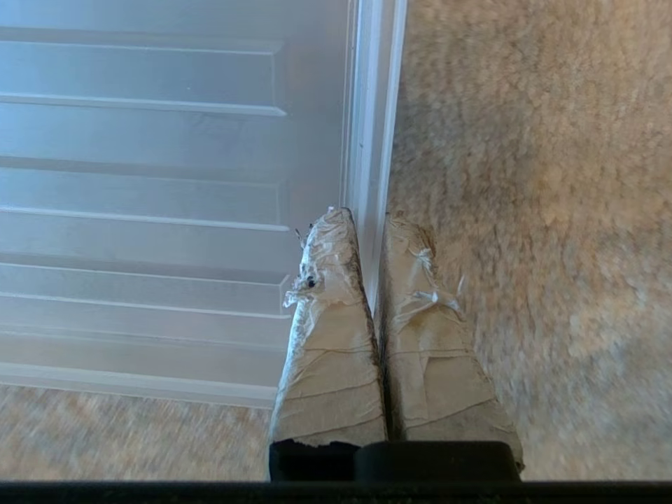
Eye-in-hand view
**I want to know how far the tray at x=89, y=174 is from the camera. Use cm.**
Approx. 15.6 centimetres

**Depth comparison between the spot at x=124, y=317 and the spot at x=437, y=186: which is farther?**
The spot at x=124, y=317

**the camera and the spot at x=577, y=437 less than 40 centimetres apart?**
Yes

